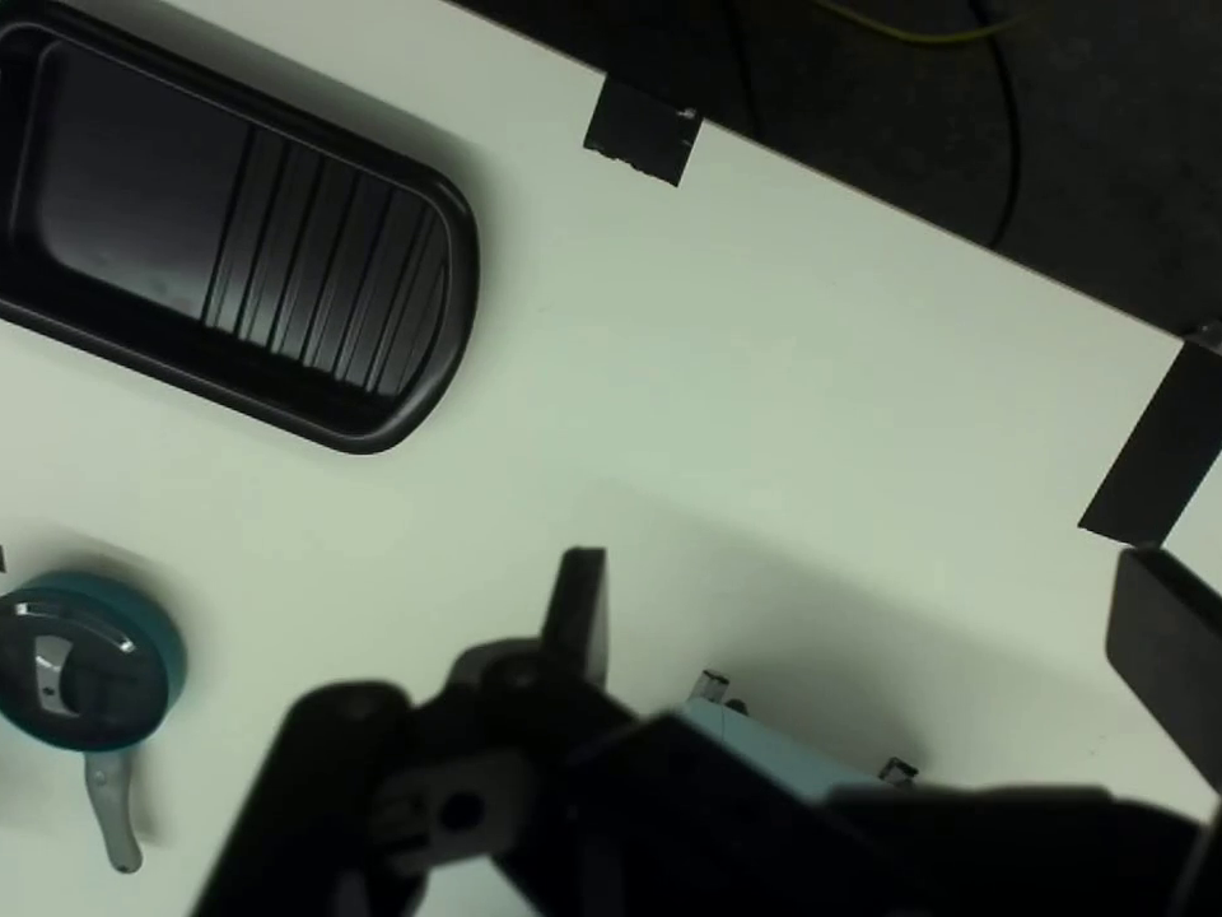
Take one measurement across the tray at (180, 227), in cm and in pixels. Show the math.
Real size ≈ 15.1 cm
Edges: (134, 368), (256, 93)
Apparent size = √((256 - 134)² + (368 - 93)²) = 301 px
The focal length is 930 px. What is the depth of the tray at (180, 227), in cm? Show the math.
Depth = focal length × real size / apparent size = 930 × 15.1 / 301 = 46.7 cm
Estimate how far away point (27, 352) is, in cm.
49.4
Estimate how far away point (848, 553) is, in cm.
52.8
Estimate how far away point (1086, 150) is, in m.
1.191
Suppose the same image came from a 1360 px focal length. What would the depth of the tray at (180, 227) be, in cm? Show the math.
Depth = focal length × real size / apparent size = 1360 × 15.1 / 301 = 68.2 cm
